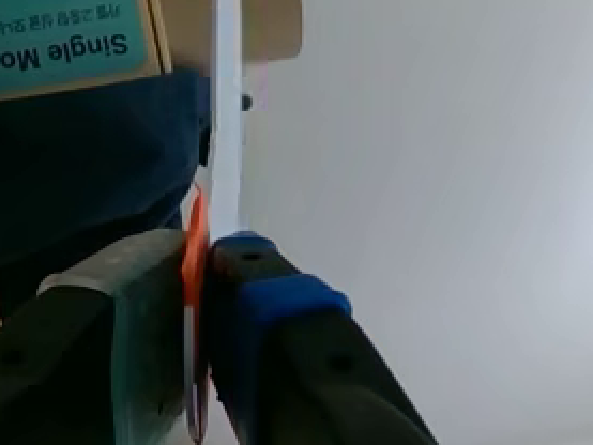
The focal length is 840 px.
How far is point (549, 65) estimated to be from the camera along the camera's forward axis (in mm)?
1224

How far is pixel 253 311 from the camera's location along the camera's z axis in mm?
103

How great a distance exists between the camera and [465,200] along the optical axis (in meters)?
1.459

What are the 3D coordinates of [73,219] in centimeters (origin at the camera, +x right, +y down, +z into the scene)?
(-14.1, -0.2, 53.0)

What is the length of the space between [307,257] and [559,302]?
1.892 feet

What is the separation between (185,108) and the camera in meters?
0.545

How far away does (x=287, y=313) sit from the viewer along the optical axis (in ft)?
0.335

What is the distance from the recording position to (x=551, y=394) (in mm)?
2109

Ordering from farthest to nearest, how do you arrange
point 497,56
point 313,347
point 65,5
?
point 497,56, point 65,5, point 313,347

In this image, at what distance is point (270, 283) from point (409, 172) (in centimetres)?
129.5

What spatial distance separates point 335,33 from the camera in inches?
45.09

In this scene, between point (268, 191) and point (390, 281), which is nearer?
point (268, 191)

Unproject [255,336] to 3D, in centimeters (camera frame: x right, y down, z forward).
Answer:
(-0.5, 1.4, 10.1)

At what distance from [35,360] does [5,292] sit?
0.495 metres

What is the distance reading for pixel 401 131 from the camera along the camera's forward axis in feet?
4.279

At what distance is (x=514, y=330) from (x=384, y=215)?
1.795ft

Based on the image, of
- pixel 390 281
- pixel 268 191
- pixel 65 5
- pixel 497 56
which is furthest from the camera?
pixel 390 281

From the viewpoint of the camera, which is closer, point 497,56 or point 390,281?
point 497,56

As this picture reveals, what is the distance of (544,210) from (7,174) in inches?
46.13

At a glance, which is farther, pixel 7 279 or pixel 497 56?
pixel 497 56

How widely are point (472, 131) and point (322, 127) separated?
0.237 meters

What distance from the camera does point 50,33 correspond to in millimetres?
527

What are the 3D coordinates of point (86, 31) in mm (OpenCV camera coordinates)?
(-133, -121, 531)
